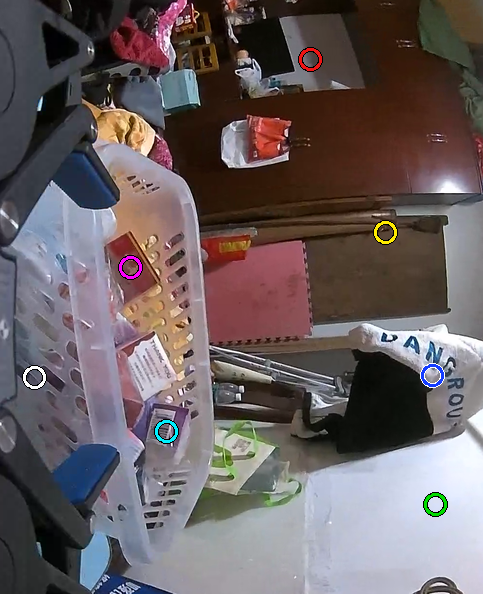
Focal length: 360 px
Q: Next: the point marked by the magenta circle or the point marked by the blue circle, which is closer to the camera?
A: the point marked by the magenta circle
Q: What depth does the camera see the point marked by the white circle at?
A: approximately 0.2 m
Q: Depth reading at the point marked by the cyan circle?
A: approximately 0.3 m
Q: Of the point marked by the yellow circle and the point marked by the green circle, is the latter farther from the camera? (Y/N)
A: N
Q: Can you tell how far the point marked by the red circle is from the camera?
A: approximately 2.5 m
